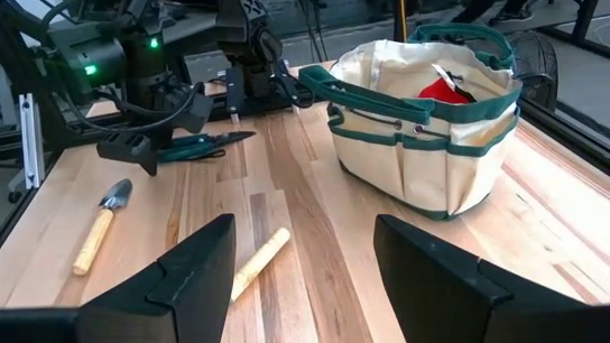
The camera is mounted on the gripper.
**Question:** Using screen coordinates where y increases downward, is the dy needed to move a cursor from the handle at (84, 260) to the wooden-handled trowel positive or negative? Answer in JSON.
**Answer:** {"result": "negative"}

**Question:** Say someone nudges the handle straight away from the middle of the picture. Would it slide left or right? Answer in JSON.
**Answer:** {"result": "left"}

